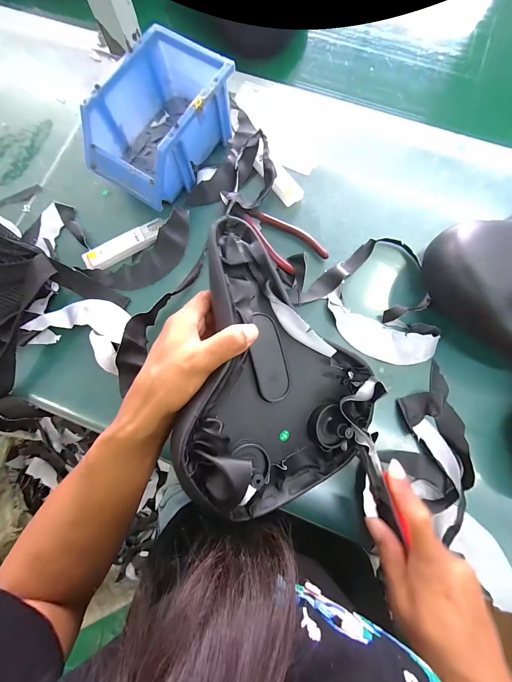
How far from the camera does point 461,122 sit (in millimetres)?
763

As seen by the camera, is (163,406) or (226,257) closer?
(163,406)

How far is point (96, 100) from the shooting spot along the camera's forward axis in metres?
0.312

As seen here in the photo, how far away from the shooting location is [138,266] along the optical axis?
346 mm

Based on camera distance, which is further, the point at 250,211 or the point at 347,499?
the point at 250,211

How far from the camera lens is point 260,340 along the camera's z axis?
227 millimetres

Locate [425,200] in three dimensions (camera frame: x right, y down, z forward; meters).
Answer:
(0.228, -0.189, 0.364)

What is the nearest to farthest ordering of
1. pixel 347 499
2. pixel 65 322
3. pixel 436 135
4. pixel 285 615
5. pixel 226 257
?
1. pixel 285 615
2. pixel 226 257
3. pixel 347 499
4. pixel 65 322
5. pixel 436 135

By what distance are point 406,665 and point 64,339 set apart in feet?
1.340

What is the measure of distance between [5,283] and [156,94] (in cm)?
31.3

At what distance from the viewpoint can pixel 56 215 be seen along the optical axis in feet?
1.186

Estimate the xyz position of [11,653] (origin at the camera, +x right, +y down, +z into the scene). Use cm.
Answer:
(-15.6, 19.9, 17.2)

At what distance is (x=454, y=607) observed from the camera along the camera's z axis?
0.184 m

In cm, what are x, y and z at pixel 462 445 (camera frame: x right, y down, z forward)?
(21.6, 10.9, 28.4)

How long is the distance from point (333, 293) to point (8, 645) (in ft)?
1.280

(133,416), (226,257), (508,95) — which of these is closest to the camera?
(133,416)

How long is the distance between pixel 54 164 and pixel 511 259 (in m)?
0.579

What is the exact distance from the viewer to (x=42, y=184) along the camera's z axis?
14.81 inches

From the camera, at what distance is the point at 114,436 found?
19.9 cm

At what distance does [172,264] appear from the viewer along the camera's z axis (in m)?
0.347

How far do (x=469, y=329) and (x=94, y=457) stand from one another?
1.245ft

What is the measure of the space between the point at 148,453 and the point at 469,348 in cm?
35.0

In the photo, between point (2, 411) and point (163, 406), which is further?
point (2, 411)
